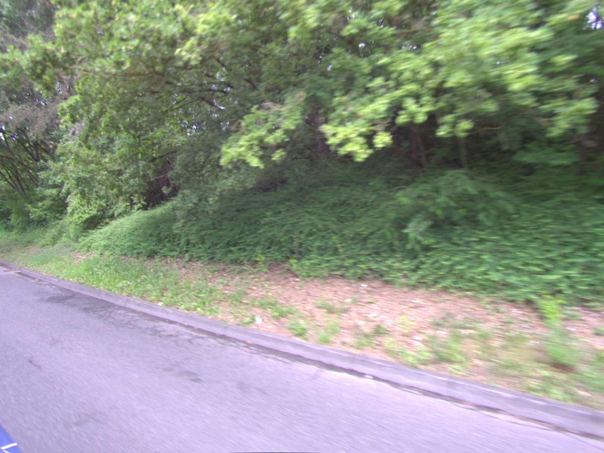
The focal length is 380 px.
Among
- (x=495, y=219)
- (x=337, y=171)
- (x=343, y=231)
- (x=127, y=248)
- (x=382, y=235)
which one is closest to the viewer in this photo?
(x=495, y=219)

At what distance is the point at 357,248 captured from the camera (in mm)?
6275

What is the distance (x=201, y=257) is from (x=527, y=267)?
6247mm

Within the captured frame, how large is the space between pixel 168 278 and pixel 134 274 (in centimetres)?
143

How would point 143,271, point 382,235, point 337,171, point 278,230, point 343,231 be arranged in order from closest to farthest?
point 382,235, point 343,231, point 278,230, point 143,271, point 337,171

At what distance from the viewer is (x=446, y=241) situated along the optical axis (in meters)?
5.44

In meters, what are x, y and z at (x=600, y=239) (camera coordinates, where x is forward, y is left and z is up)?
(4.45, -3.33, -0.14)

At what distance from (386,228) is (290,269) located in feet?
6.02

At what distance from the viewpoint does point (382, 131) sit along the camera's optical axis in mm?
4245

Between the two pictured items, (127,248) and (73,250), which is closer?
(127,248)

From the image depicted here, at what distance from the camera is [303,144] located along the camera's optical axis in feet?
25.2

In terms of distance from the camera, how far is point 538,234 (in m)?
5.01

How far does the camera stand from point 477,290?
4.93 m

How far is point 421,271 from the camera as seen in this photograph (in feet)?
18.2

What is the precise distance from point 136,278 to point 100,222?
22.9ft

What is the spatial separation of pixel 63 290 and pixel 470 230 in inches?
365

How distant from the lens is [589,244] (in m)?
4.57

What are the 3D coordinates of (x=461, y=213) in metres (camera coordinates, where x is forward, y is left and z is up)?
(5.59, -2.29, 0.18)

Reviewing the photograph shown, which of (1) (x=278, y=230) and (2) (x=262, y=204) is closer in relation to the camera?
(1) (x=278, y=230)

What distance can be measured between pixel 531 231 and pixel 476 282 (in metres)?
0.96

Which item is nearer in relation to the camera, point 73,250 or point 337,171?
point 337,171

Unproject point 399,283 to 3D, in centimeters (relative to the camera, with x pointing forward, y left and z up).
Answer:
(546, -137, -79)

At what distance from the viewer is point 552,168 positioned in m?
5.91
